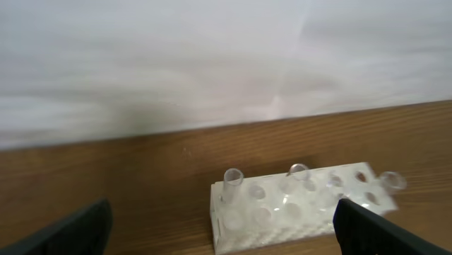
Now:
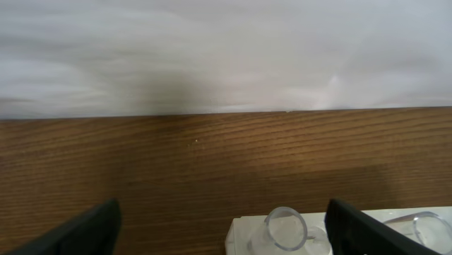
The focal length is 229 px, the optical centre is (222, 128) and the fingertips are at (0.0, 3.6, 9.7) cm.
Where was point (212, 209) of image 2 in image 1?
[200, 193]
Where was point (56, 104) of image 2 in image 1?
[78, 131]
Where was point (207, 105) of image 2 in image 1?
[190, 123]
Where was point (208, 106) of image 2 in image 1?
[191, 124]
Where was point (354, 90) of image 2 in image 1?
[291, 104]
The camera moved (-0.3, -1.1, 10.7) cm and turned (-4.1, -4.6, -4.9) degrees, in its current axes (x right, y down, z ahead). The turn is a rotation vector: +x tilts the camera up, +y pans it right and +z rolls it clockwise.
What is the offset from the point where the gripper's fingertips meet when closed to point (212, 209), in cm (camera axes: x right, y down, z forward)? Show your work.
In image 1: (200, 193)
Lens distortion: small
Without the rotation = (200, 193) rotated by (4.1, 4.6, 4.9) degrees = (214, 174)
Parallax in y = 174 − 209 = -35 px
Pixels from centre = 174 − 128 = 46 px
Depth = (focal length × move down − pixels from centre × move ahead) ÷ parallax = (229 × (-1.1) − 46 × 10.7) ÷ (-35) = (-251.9 − 492.2) ÷ (-35) = -744.1 ÷ (-35) = 21.3 cm
Right of the camera = (x − centre x) × depth ÷ focal length = (212 − 222) × 21.3 ÷ 229 = -0.9 cm
Down from the camera = (y − centre y) × depth ÷ focal length = (209 − 128) × 21.3 ÷ 229 = 7.5 cm
From the fingertips = (right, down, depth) − fingertips = (-0.9, 7.5, 21.3) − (0.0, 3.6, 9.7) = (-0.9, 3.9, 11.6) cm
Would closing now pinch that exact spot? no
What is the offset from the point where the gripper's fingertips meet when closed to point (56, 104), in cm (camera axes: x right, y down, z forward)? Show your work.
In image 1: (78, 131)
Lens distortion: small
Without the rotation = (78, 131) rotated by (4.1, 4.6, 4.9) degrees = (103, 104)
Parallax in x = 103 − 56 = 47 px
Pixels from centre = 103 − 222 = -119 px
Depth = (focal length × move right − pixels from centre × move ahead) ÷ parallax = (229 × (-0.3) − (-119) × 10.7) ÷ 47 = (-68.7 − (-1273.3)) ÷ 47 = 1204.6 ÷ 47 = 25.6 cm
Right of the camera ≈ -18.8 cm
Down from the camera ≈ -2.7 cm
From the fingertips = (right, down, depth) − fingertips = (-18.8, -2.7, 25.6) − (0.0, 3.6, 9.7) = (-18.8, -6.3, 15.9) cm
Would closing now pinch that exact spot? no
